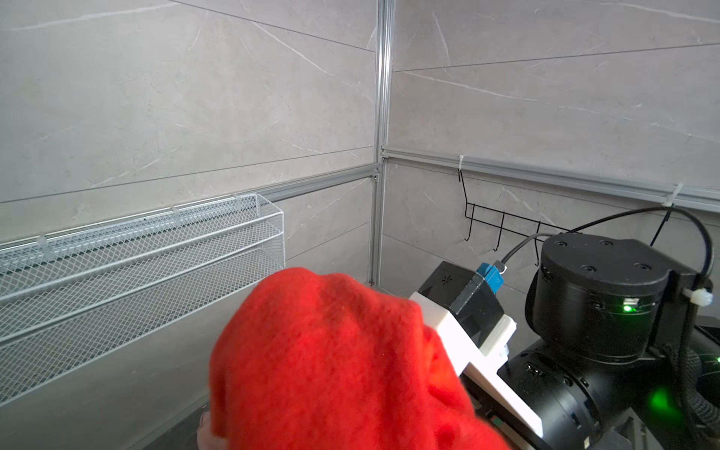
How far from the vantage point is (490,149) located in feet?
2.04

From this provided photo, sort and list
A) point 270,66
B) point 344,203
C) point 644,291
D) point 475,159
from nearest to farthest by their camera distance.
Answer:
point 644,291 < point 270,66 < point 475,159 < point 344,203

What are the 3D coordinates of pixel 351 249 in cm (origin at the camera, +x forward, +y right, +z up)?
(88.3, -2.7, -11.6)

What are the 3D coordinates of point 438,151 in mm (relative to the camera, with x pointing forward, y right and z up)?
(717, 225, 167)

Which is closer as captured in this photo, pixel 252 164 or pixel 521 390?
pixel 521 390

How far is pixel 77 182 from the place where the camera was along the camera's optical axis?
0.37 meters

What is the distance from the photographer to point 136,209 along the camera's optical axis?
42.6 cm

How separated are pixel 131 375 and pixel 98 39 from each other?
537 mm

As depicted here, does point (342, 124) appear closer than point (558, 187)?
No

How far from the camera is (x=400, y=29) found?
707mm

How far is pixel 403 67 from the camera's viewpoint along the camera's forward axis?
2.386 ft

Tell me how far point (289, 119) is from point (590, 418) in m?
0.62

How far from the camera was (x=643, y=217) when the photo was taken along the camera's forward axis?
1.556 feet

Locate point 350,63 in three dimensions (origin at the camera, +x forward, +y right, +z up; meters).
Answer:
(0.673, -0.026, 0.377)

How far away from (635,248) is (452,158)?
546 mm

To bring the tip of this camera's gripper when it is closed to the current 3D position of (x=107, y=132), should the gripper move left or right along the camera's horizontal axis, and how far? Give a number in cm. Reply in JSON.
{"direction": "left", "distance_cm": 37.7}

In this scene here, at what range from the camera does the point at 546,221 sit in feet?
1.91

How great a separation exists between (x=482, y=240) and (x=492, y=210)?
0.09 meters

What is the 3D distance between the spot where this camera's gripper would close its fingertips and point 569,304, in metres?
0.14

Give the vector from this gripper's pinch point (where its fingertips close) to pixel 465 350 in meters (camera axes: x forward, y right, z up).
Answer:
(0.020, 0.049, -0.007)

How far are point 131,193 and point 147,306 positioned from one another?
0.18 m

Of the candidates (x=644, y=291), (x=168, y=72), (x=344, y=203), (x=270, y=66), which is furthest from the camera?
(x=344, y=203)

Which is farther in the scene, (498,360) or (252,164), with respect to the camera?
(252,164)

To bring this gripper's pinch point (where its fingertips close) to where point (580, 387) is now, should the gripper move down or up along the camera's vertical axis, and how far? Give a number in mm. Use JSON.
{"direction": "down", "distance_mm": 49}

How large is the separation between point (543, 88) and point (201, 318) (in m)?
0.87

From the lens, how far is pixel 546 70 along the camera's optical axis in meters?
0.52

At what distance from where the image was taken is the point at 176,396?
2.56 inches
